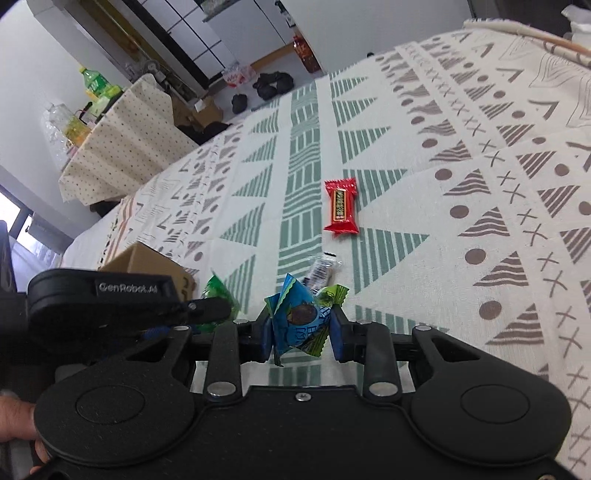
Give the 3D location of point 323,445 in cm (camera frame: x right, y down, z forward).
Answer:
(0.4, 3.7, 4.1)

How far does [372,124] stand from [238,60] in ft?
8.435

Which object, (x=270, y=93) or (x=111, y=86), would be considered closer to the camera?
(x=111, y=86)

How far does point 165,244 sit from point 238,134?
0.267 metres

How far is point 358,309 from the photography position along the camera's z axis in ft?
0.709

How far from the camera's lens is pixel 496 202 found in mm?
197

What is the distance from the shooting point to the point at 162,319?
0.400 ft

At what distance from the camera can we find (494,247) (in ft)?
0.595

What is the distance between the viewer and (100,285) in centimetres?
9.9

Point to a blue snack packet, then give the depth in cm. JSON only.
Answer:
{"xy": [299, 321], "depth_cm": 12.8}

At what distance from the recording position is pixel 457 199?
220 millimetres

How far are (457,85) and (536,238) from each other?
0.243 meters

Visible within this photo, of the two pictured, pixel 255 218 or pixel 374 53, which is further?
pixel 374 53

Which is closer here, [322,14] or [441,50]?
[441,50]

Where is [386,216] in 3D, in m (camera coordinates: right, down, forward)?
(0.079, -0.024, 0.251)

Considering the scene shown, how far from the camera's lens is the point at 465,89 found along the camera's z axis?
10.77 inches

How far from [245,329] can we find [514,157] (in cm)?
27.6

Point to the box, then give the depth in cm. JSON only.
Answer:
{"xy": [147, 264], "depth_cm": 27.9}

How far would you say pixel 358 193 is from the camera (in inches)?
11.17
